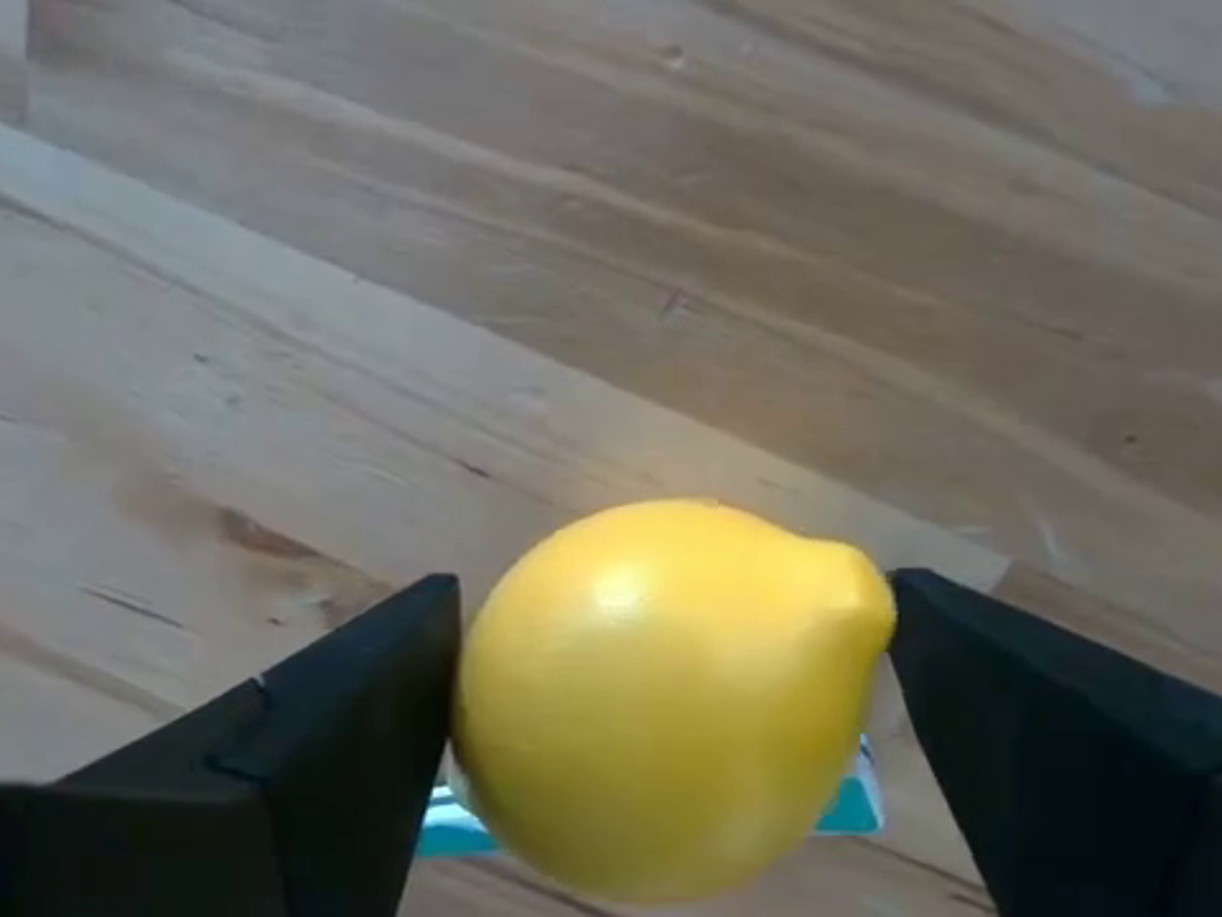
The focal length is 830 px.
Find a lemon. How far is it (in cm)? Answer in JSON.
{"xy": [665, 666], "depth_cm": 7.8}
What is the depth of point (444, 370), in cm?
10.7
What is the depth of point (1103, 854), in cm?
6.8
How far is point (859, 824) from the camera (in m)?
0.108
